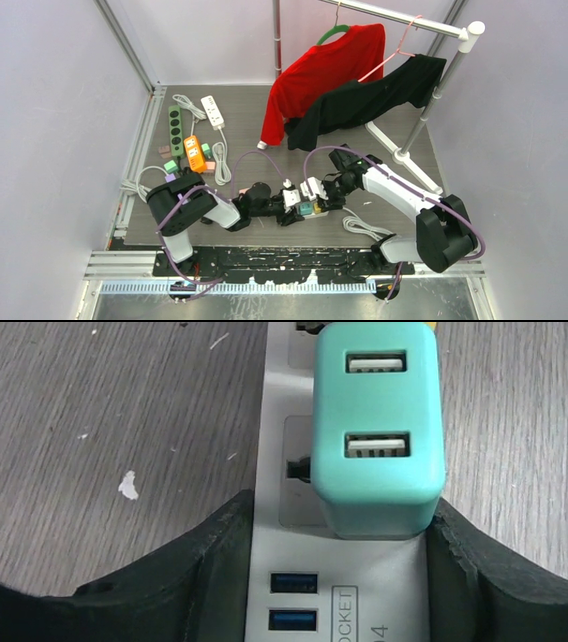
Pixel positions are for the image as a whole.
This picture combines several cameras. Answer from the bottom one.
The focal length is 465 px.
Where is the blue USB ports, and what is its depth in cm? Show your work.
Position in the image: (293, 620)
Edges: (269, 620), (315, 620)
Apparent size = 315 − 269 = 46 px
Actual size ≈ 1.2 cm
Distance = focal length × actual size / apparent size = 465 × 1.2 / 46 = 12.1 cm
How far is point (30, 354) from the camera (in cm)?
18.0
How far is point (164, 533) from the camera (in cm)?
15.7
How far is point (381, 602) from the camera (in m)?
0.12
